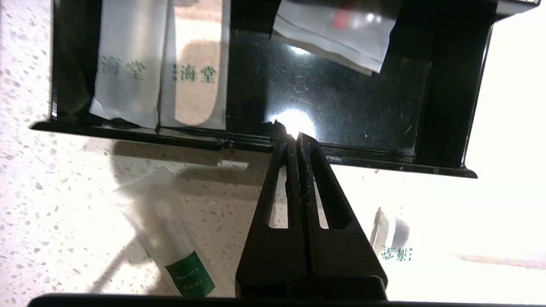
Pixel (x=436, y=81) from pixel (x=251, y=185), distance (cm)?
Answer:
I get 13.5 centimeters.
Is pixel (x=158, y=58) less than 21 centimeters from the camera? Yes or no?
Answer:
Yes
Give me the depth of pixel (x=436, y=81). Report lengths in cm.
Answer:
Close to 17.3 centimeters.
